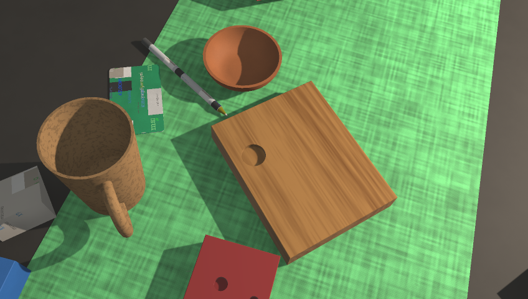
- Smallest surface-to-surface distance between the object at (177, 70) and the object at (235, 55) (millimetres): 16
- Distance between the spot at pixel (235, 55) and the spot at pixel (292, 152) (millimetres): 145
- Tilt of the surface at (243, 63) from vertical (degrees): 90
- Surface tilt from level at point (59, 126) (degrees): 86
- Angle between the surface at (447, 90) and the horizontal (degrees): 0
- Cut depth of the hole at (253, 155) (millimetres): 5
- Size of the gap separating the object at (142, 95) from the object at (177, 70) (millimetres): 5
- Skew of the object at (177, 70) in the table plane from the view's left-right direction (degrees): 45
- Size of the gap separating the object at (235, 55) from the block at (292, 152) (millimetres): 18
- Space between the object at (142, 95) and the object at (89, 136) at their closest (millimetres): 25
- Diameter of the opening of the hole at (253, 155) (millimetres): 23
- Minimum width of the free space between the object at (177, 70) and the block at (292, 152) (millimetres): 13
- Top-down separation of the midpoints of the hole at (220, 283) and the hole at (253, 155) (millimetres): 123
